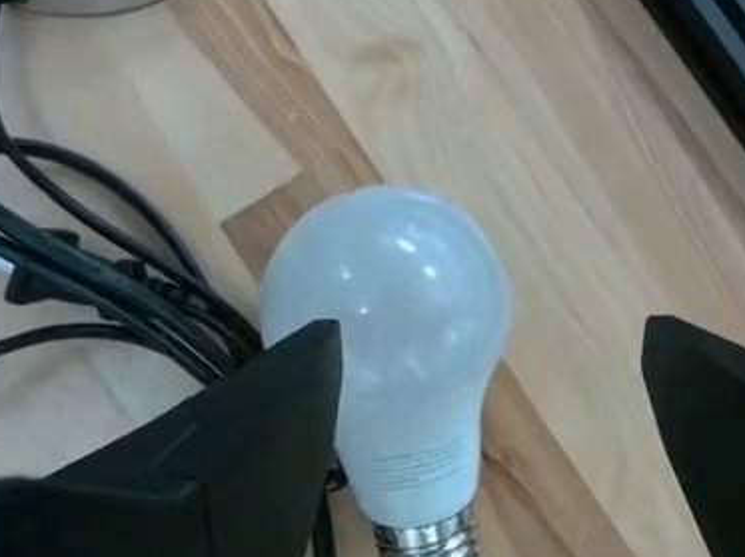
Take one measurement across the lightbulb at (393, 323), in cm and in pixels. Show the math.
Physical size ≈ 7.6 cm
Edges: (330, 198), (477, 489)
Apparent size = √((477 − 330)² + (489 − 198)²) = 326 px
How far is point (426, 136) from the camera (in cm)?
19.2
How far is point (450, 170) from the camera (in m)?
0.192
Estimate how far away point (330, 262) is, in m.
0.137
